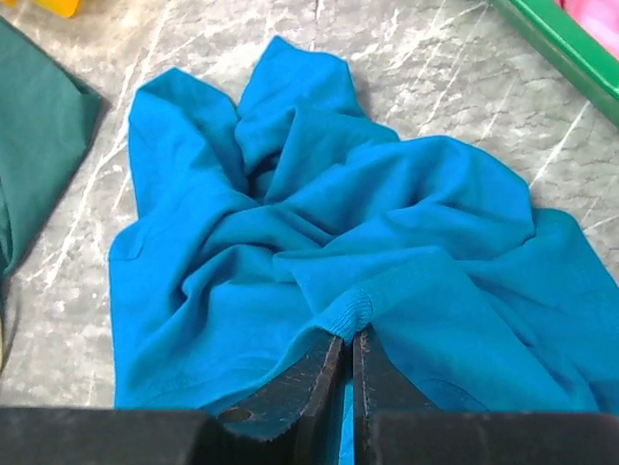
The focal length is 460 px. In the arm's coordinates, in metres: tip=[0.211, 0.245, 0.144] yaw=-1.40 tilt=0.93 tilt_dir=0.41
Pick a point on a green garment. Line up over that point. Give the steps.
Green garment: at (41, 111)
Where the gripper would land: (427, 312)
Offset right in the image ≈ -0.298 m
Offset up in the image ≈ 0.151 m
Image right, in the arm's axes = (cos(yaw), sin(yaw)) = (cos(-1.40), sin(-1.40)) = (0.170, -0.985)
Image up, in the arm's axes = (-sin(yaw), cos(yaw)) = (0.985, 0.170)
Move = offset right * image right + offset up * image up = -0.298 * (0.170, -0.985) + 0.151 * (0.985, 0.170) = (0.098, 0.319) m
Goal = tip + move = (0.211, 0.245) + (0.098, 0.319) = (0.309, 0.564) m
Length of the move = sqrt(0.098^2 + 0.319^2) = 0.334 m
Lined up already (within 0.02 m)? 0.334 >= 0.02, so no
